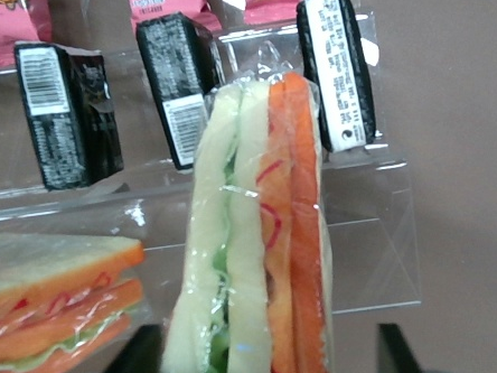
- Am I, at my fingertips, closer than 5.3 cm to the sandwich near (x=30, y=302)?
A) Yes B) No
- B
